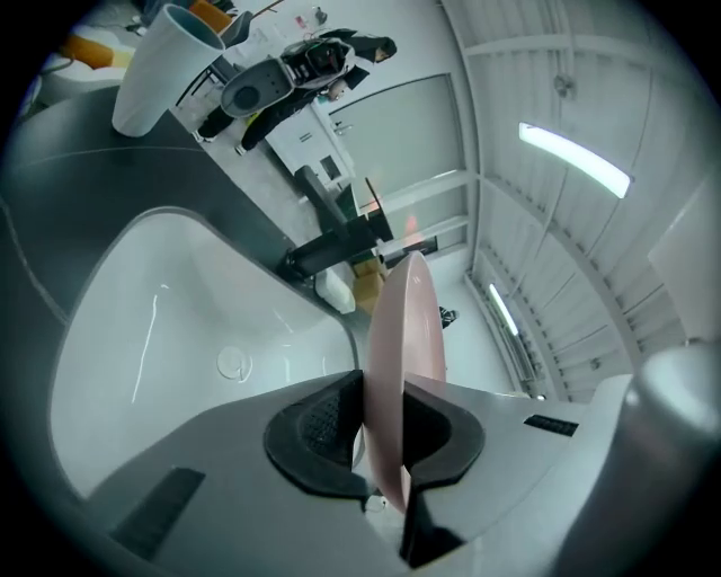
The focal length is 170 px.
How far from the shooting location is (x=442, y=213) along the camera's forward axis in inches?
122.46

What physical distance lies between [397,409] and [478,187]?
3.809 m

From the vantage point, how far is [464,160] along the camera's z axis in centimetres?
229.3

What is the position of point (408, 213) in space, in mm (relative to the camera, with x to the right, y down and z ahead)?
(786, -1389, 3006)

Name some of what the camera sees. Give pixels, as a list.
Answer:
- pink plate (406, 327)
- white sink (168, 304)

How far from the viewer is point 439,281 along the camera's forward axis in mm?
4726

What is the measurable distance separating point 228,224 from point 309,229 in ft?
6.641

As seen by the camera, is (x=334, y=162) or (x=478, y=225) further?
(x=478, y=225)

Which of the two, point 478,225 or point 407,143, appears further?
point 478,225

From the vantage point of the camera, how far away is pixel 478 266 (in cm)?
413.0

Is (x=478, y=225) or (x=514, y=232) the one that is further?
(x=478, y=225)

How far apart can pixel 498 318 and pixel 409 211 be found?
134.53 inches

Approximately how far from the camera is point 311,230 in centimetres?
206.1

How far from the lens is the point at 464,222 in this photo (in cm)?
319.5

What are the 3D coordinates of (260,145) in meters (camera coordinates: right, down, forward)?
(-1.171, -1.577, 1.394)

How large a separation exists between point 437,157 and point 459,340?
4167 millimetres

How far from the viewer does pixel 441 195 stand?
2.780m

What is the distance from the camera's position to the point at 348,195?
2.058 m
